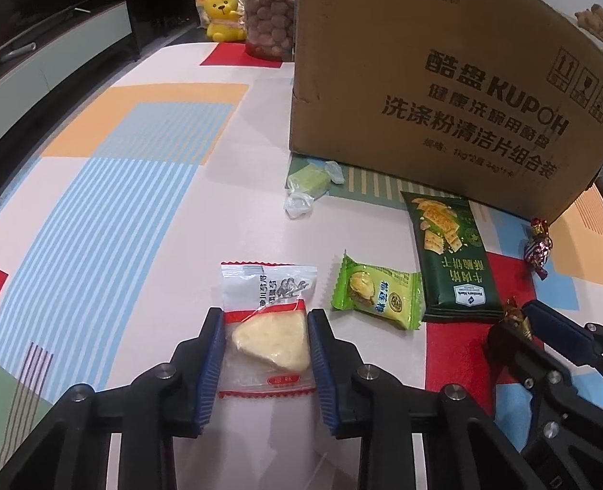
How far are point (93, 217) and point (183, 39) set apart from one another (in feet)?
1.177

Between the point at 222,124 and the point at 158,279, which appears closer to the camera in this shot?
the point at 158,279

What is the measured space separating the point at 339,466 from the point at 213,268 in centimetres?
11.2

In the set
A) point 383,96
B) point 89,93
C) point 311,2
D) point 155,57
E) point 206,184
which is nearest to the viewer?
point 311,2

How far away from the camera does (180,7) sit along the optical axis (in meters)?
1.429

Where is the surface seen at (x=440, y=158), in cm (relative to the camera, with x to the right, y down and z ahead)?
(9.1, -5.5, 17.0)

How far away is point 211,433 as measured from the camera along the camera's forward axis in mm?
100

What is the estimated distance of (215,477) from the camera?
0.089m

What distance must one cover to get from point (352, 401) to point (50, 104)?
1.366 m

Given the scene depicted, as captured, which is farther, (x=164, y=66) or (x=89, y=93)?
(x=89, y=93)

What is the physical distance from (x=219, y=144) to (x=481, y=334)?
0.210m

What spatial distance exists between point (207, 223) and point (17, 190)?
18.8cm

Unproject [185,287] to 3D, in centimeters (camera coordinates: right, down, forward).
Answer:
(-5.6, 2.1, 13.6)

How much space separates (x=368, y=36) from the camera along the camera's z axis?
0.379ft

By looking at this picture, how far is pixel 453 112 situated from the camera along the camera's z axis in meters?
0.140

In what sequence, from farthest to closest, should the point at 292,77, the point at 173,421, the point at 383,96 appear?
the point at 292,77 → the point at 383,96 → the point at 173,421

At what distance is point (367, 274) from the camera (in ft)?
0.443

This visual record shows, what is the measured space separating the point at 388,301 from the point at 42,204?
23.8 cm

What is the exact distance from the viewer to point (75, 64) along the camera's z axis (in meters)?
0.808

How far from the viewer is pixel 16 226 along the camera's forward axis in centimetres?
14.0

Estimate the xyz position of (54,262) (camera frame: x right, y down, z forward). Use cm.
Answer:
(-14.7, 1.1, 13.1)

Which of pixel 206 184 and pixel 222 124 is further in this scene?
pixel 222 124

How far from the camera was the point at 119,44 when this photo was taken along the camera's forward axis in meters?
1.038
